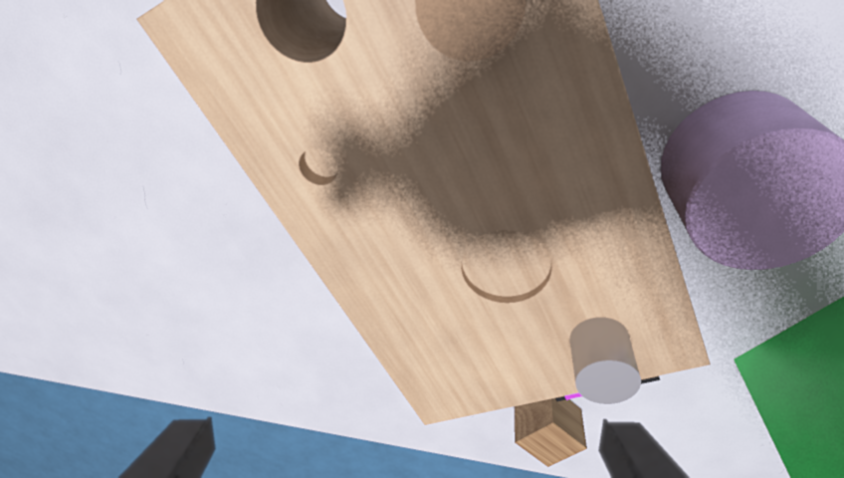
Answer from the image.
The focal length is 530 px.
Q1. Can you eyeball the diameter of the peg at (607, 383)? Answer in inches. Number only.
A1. 1

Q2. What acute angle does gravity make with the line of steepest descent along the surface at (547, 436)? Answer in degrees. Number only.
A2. 90

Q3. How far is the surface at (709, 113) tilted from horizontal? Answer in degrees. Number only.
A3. 90

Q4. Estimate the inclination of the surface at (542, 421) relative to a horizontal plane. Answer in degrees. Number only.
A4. 89

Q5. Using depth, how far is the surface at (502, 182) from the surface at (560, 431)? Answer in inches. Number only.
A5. 8

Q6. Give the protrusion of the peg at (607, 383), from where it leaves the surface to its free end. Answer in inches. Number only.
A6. 1

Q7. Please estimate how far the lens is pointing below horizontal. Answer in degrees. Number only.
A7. 56

